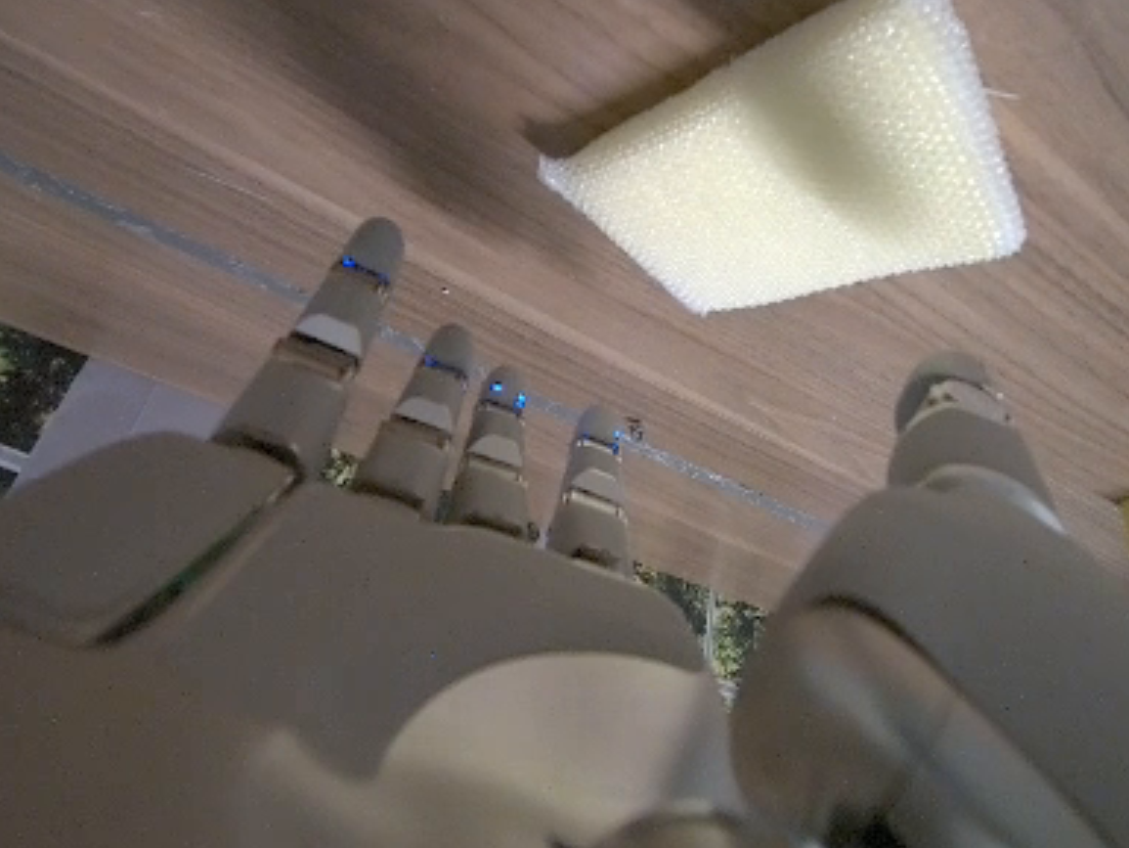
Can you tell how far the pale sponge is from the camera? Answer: I'd say 0.158 m.
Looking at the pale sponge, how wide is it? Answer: Maybe 0.067 m.
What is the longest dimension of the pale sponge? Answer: About 0.094 m.
